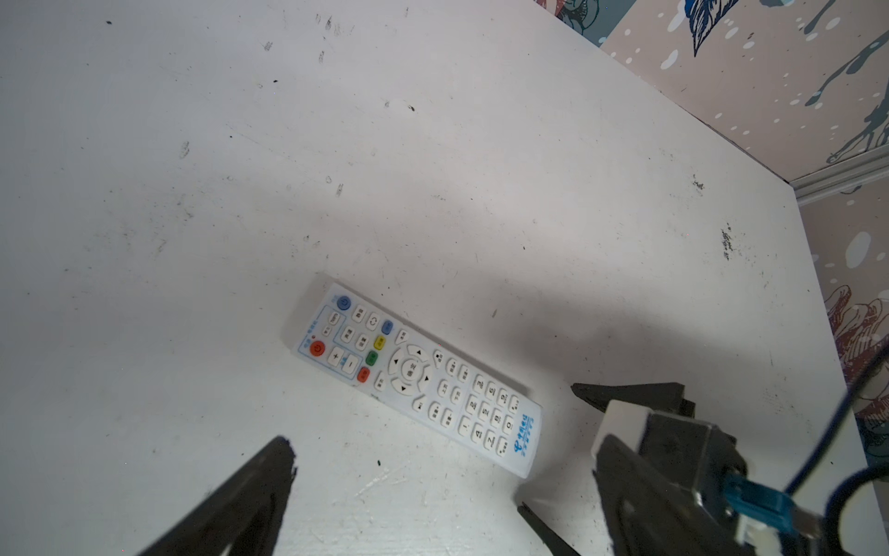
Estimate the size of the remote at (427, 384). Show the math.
True size ≈ 18.4 cm
Opposite edges: (313, 316), (536, 448)
Size in the image = sqrt((536 - 313)^2 + (448 - 316)^2) = 259 px
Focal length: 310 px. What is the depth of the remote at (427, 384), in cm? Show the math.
Distance = focal length * true size / size in the image = 310 * 18.4 / 259 = 22.0 cm
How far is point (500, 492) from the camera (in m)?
0.232
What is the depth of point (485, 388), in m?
0.235
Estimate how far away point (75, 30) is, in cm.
19.8
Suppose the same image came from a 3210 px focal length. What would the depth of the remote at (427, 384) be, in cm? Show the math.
Distance = focal length * true size / size in the image = 3210 * 18.4 / 259 = 228.0 cm
